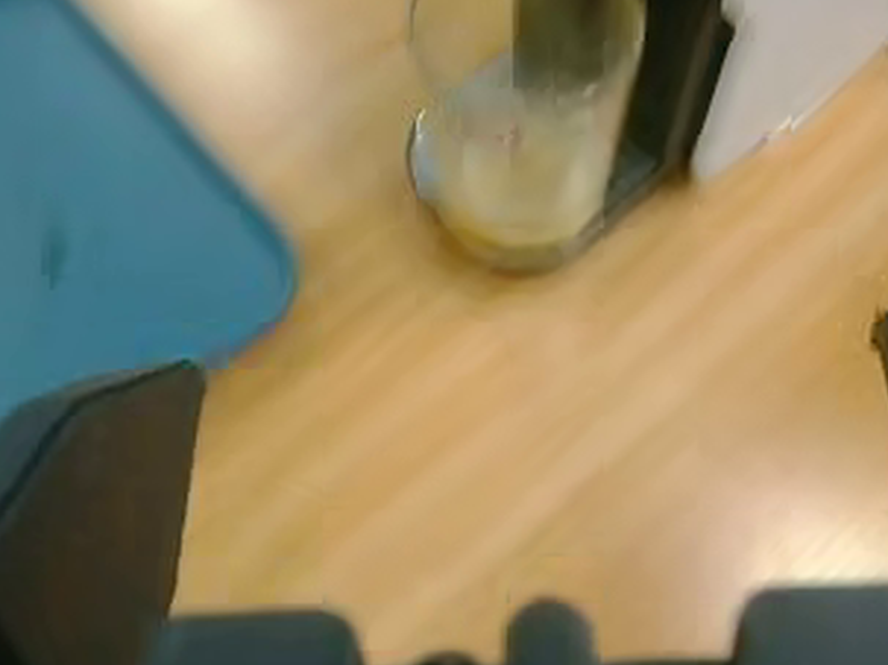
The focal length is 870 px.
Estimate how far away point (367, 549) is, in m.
0.312
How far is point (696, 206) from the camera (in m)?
0.370
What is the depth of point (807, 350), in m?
0.349
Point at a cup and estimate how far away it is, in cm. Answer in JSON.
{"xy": [526, 30], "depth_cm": 29.6}
